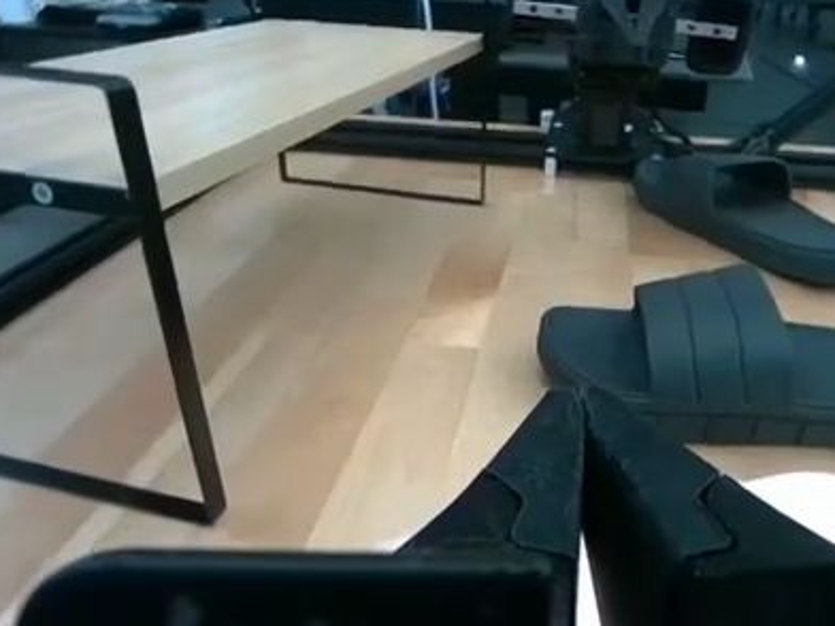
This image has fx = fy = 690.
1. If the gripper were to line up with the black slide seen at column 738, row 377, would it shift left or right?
right
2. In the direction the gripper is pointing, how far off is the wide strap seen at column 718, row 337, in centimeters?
21.4
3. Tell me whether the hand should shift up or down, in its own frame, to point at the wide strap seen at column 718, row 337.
down
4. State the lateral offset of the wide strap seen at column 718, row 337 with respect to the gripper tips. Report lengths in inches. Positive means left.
-3.6
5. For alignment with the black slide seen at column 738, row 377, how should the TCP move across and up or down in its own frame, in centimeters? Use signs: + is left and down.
-9.9, 9.2
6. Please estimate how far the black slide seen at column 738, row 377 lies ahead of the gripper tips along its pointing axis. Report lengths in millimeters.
201
